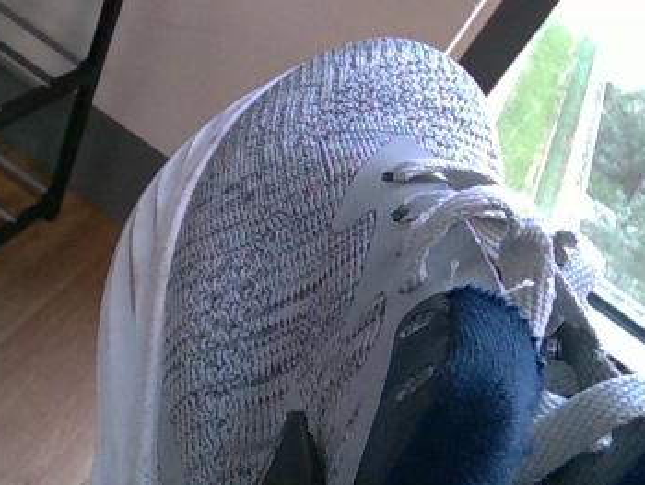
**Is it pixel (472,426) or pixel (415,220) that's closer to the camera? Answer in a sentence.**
Of pixel (472,426) and pixel (415,220), nearest the camera position is pixel (472,426).

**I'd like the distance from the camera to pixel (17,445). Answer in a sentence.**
From the viewpoint of this photo, pixel (17,445) is 674 mm away.

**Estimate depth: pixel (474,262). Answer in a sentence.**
The depth of pixel (474,262) is 93 mm.

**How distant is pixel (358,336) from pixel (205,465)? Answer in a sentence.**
A straight line from pixel (205,465) to pixel (358,336) would be 34 mm long.

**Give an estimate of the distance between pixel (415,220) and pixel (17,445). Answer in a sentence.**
Taking depth into account, pixel (415,220) and pixel (17,445) are 670 mm apart.

